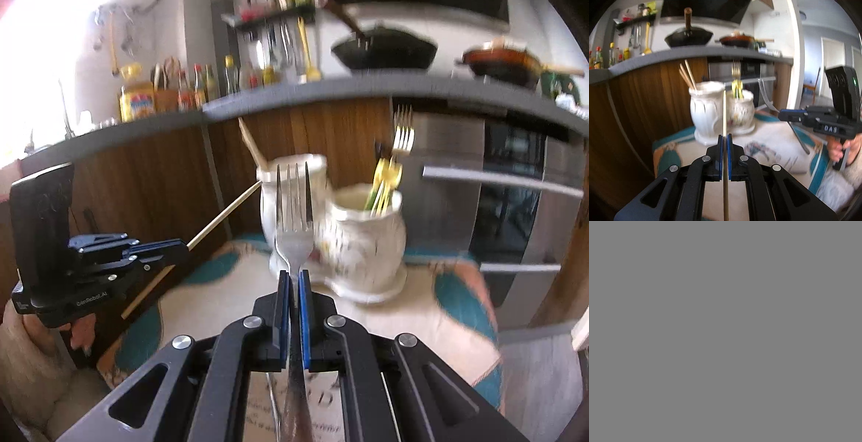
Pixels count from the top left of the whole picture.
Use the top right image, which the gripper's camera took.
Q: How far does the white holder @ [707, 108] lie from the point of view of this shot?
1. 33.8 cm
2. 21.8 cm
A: 2
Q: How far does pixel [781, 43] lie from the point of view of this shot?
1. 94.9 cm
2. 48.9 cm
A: 1
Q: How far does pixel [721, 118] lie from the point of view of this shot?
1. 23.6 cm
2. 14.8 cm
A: 1
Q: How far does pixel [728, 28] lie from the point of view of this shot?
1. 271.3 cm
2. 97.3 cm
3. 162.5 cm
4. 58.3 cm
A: 2
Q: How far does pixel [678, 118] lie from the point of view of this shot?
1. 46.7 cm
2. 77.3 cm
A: 1
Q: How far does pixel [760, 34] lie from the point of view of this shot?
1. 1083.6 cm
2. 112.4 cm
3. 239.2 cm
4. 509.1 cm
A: 2
